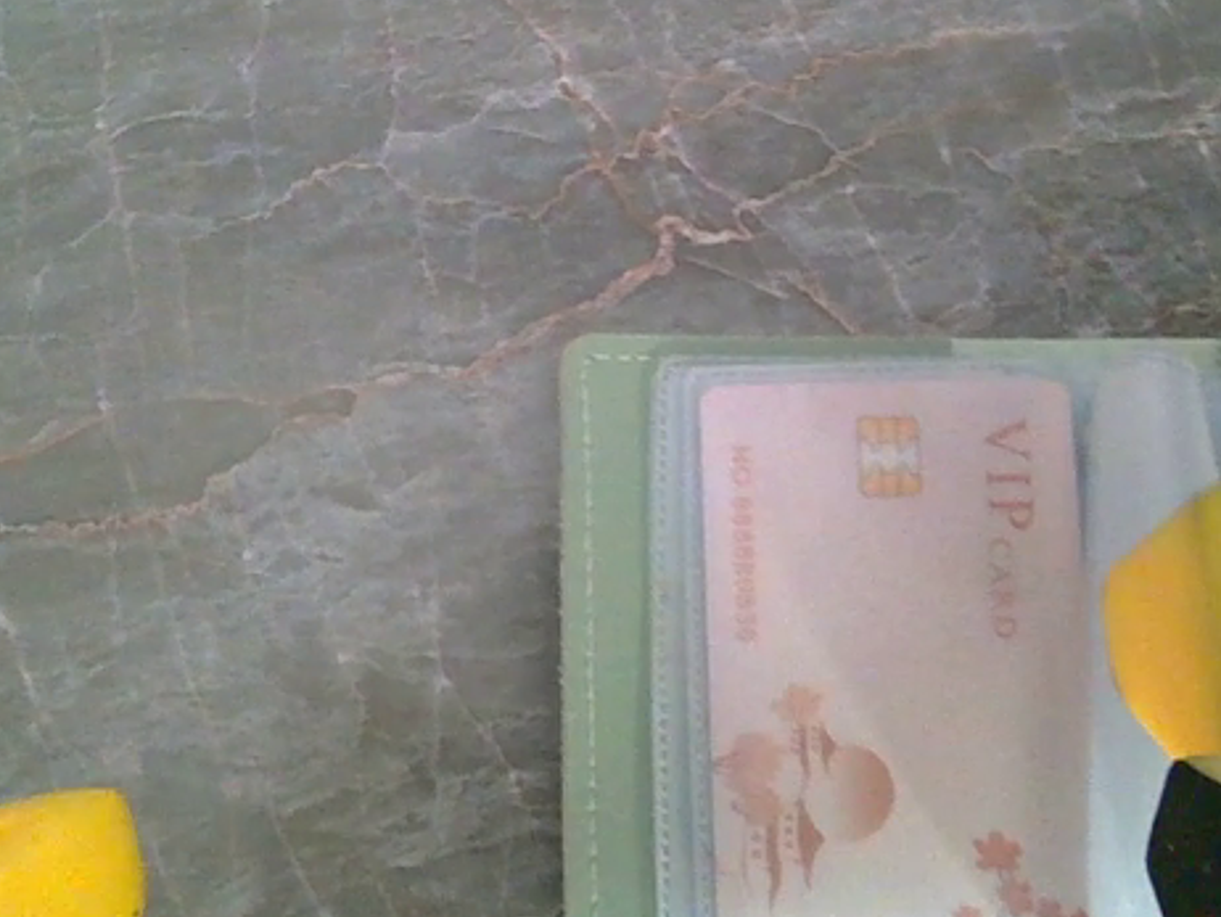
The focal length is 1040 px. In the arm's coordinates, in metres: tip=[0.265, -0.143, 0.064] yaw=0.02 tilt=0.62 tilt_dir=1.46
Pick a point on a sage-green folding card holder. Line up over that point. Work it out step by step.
Sage-green folding card holder: pixel (603, 696)
Spot straight below the gripper: (617, 739)
Offset right in the image ≈ -0.002 m
Offset up in the image ≈ 0.005 m
Image right, in the arm's axes = (cos(yaw), sin(yaw)) = (cos(0.02), sin(0.02)) = (1.000, 0.020)
Image up, in the arm's axes = (-sin(yaw), cos(yaw)) = (-0.020, 1.000)
Move = offset right · image right + offset up · image up = -0.002 · (1.000, 0.020) + 0.005 · (-0.020, 1.000) = (-0.002, 0.005) m
New position = tip + move = (0.265, -0.143) + (-0.002, 0.005) = (0.263, -0.138) m
Distance to move = √((-0.002)² + 0.005²) = 0.005 m
Lined up to begin with (within 0.02 m)? 0.005 < 0.02, so yes
